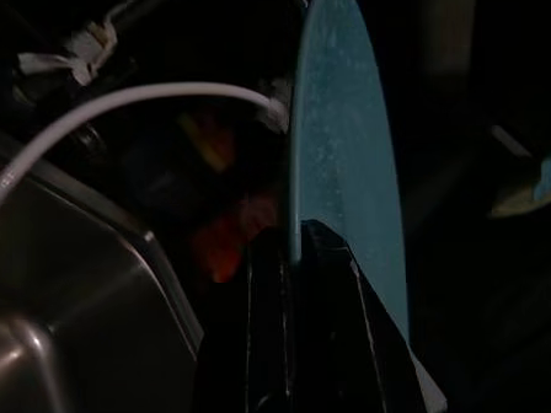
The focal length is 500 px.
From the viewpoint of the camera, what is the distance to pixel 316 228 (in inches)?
3.77

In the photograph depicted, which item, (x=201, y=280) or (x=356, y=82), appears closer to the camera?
(x=356, y=82)

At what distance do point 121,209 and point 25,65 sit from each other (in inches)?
7.56

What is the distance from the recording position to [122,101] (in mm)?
369

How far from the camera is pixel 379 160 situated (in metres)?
0.243

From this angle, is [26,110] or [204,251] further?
[204,251]

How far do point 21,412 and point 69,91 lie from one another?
329 millimetres

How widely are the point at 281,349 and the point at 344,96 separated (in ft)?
0.484

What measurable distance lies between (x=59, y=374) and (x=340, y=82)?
50.4 centimetres

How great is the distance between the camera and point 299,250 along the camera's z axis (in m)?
0.094

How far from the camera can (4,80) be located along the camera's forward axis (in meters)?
0.423

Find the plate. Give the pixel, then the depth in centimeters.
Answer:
[347, 172], 21.0 centimeters

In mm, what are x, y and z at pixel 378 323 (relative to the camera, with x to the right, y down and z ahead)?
(15, 18, 77)

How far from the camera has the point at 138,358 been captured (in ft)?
1.846

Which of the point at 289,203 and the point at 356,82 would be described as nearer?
the point at 289,203

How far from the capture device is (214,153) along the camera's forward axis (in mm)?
634

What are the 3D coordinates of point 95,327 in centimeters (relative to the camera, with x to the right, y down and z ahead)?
(-20.9, 14.0, 57.6)

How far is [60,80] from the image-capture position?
437mm
